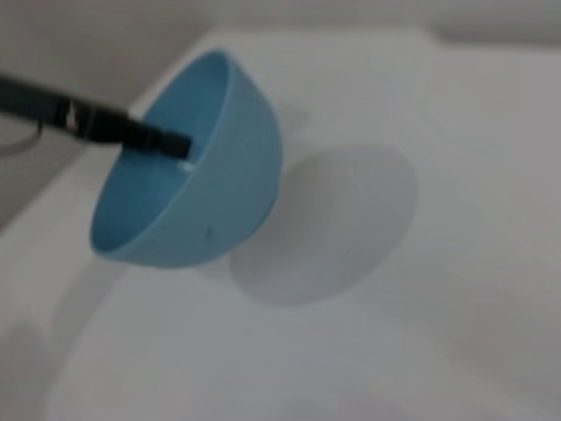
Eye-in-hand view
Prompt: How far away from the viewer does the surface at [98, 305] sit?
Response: around 50.1 centimeters

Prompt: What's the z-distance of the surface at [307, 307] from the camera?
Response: around 36.7 centimeters

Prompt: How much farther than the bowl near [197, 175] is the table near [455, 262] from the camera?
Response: around 5.6 centimeters

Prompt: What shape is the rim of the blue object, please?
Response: Round

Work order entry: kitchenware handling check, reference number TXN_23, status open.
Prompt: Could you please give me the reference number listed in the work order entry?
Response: The reference number is TXN_23.

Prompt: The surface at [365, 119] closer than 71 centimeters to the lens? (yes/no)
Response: yes

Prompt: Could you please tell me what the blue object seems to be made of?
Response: It seems to be made of plastic.

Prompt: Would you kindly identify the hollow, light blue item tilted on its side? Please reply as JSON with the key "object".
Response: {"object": "bowl"}

